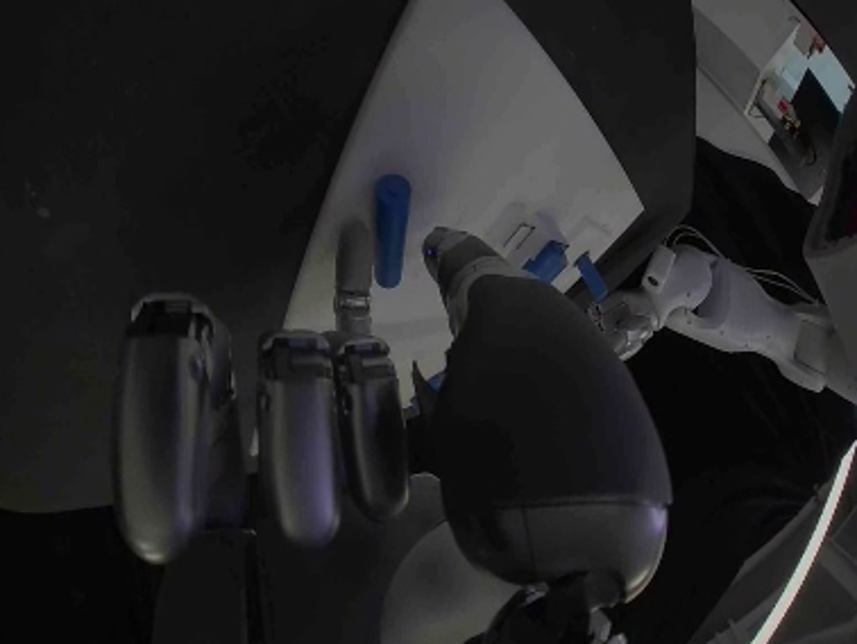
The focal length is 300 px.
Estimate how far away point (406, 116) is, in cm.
10.6
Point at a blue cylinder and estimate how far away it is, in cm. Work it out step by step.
Pixel: (395, 193)
Endpoints: (390, 287), (393, 176)
Span in the image = √((393 - 390)² + (287 - 176)²) = 111 px
True span ≈ 4.7 cm
Depth = focal length × true span / span in the image = 300 × 4.7 / 111 = 12.7 cm
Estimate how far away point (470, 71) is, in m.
0.102
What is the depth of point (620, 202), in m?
0.262
